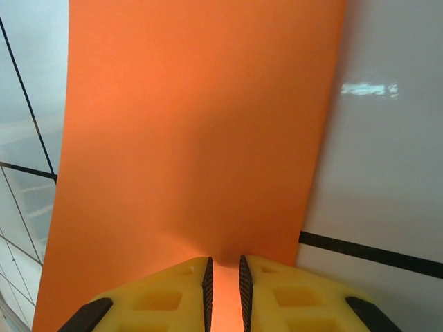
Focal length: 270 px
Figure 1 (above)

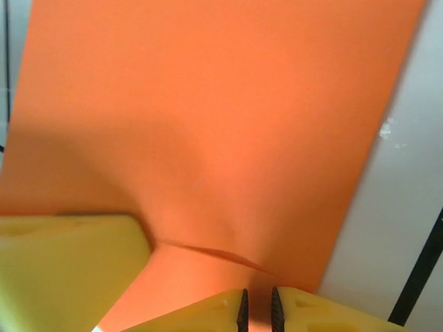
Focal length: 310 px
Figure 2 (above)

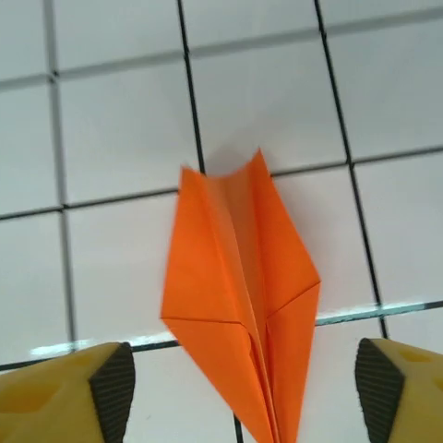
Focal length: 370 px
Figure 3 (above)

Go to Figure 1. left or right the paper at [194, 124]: Left.
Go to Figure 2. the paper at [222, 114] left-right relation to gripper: Left.
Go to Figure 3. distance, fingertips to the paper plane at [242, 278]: 135 mm.
